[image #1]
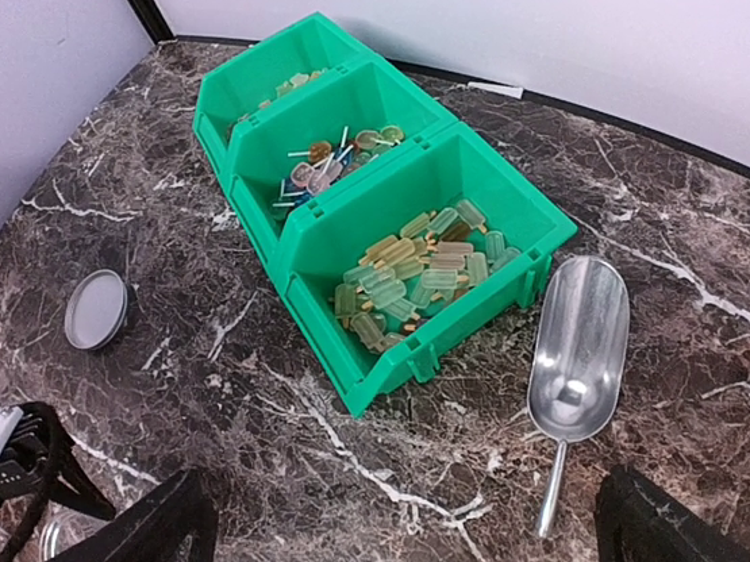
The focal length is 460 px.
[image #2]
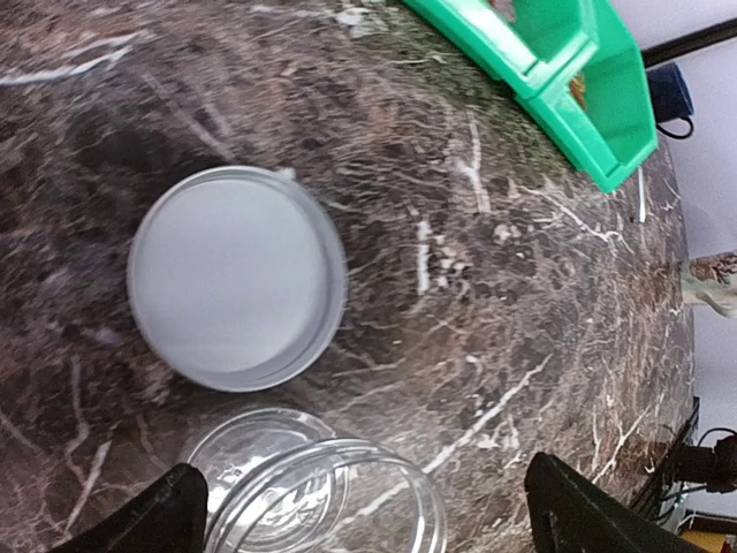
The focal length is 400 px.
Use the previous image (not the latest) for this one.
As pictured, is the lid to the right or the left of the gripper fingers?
left
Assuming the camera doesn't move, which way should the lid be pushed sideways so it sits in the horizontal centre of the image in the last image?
right
